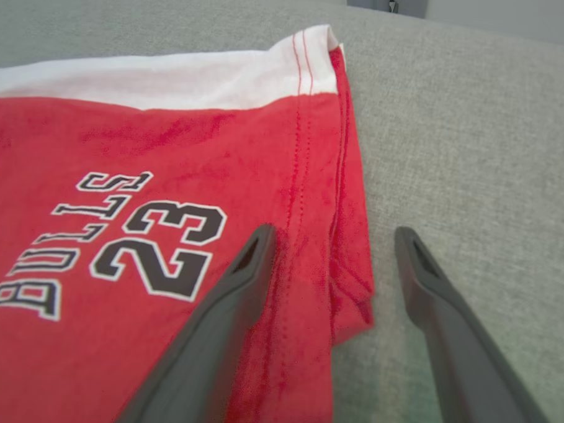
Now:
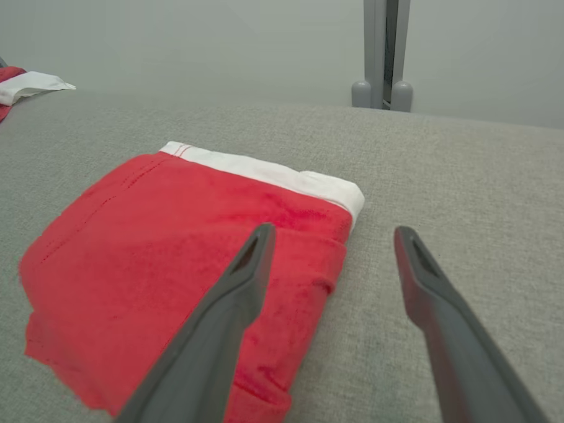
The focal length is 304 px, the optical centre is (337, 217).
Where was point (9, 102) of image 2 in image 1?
out of view
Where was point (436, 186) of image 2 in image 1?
[403, 168]
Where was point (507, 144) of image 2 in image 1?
[553, 88]
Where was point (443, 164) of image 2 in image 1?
[427, 123]
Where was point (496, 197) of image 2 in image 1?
[510, 203]
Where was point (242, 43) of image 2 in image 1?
out of view
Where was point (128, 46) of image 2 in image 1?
out of view
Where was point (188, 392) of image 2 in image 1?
on the gripper
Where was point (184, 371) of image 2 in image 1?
on the gripper
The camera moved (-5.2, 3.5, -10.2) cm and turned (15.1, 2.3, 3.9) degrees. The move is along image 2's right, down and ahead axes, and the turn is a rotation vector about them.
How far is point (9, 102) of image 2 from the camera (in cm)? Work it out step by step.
In image 1: out of view, so can't triangulate
Depth by eye: about 40.4 cm
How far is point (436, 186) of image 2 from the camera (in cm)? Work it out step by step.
In image 1: (403, 168)
Lens distortion: small
With the camera's turn undone = (403, 168) rotated by (-15.1, -2.3, -3.9) degrees = (389, 245)
Parallax in y = 245 - 186 = 59 px
Pixels from centre = 245 - 217 = 28 px
Depth = (focal length * move down - pixels from centre * move ahead) / parallax = (304 * 3.5 - 28 * (-10.2)) / 59 = (1064 - (-285.6)) / 59 = 1349.6 / 59 = 22.9 cm
